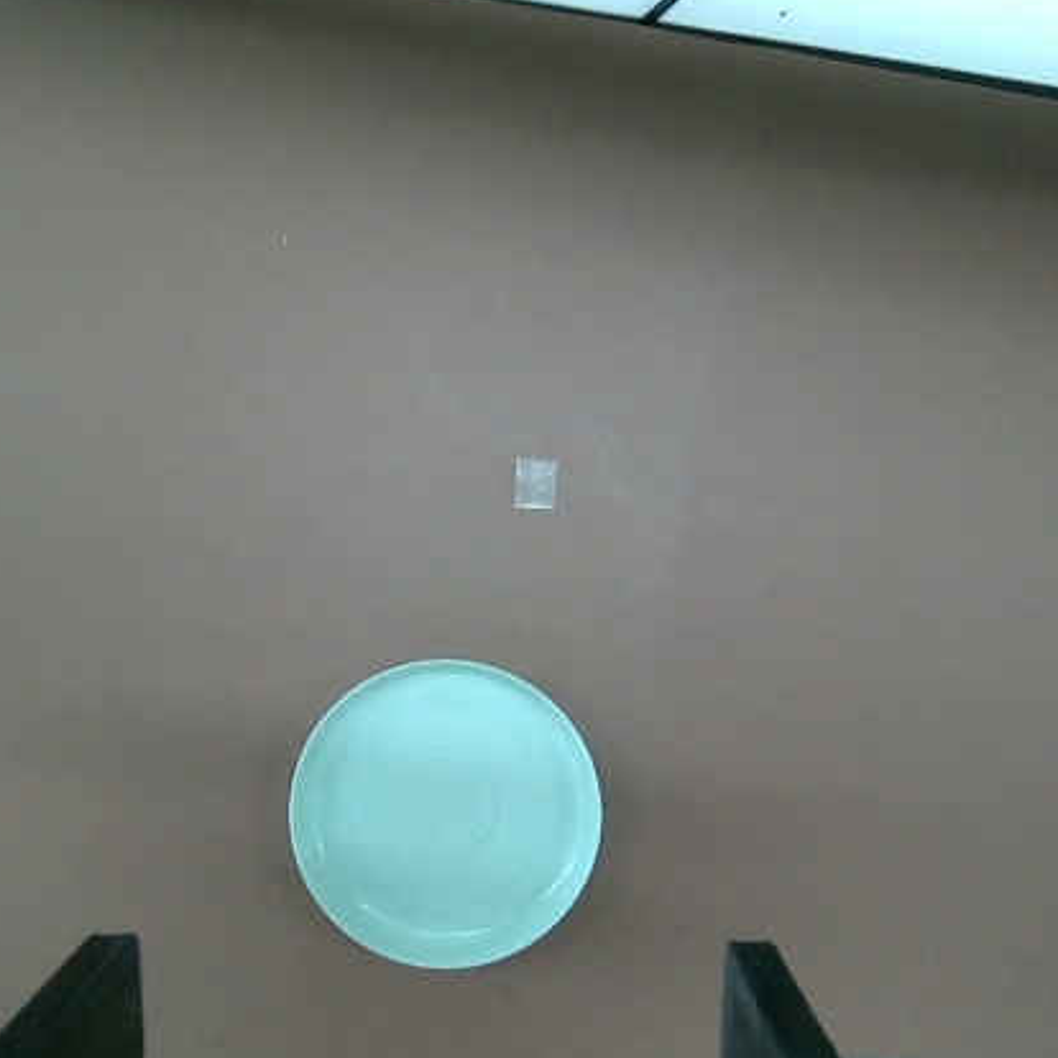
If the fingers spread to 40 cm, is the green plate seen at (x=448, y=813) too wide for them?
nope

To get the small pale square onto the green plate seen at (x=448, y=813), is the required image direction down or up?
down

